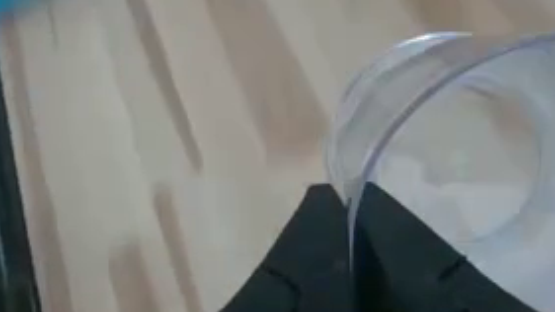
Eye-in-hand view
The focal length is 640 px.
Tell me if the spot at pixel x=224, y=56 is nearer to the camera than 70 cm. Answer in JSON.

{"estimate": true}

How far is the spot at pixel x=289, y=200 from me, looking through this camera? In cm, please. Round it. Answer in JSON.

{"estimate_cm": 42}

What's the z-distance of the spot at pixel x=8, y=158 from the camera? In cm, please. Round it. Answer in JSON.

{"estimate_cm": 50}

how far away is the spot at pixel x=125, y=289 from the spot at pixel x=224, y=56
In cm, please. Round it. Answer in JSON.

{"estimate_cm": 18}

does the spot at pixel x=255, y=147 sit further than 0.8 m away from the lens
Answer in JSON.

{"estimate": false}

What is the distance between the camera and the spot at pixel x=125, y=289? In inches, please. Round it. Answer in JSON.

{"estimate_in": 17}

